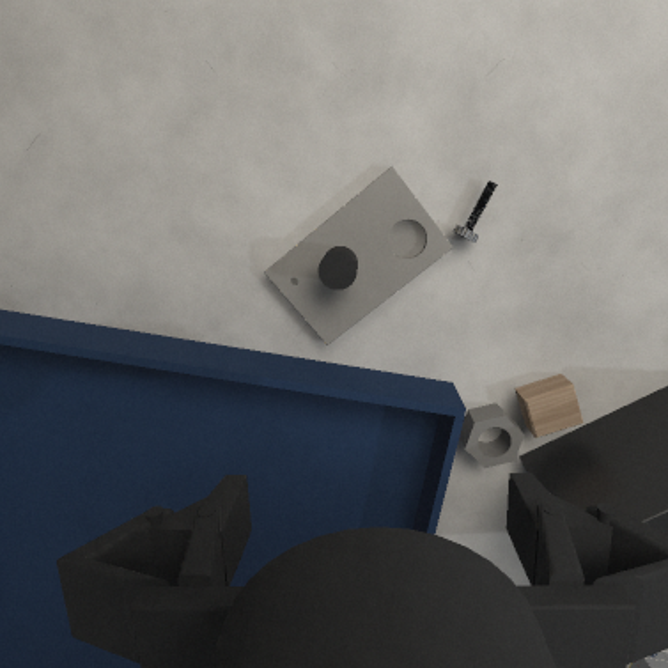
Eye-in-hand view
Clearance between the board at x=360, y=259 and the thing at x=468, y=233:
0.2 inches
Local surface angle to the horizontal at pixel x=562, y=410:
0°
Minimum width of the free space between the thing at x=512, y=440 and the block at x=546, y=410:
0.2 inches
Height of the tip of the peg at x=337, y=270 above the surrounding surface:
1.1 inches
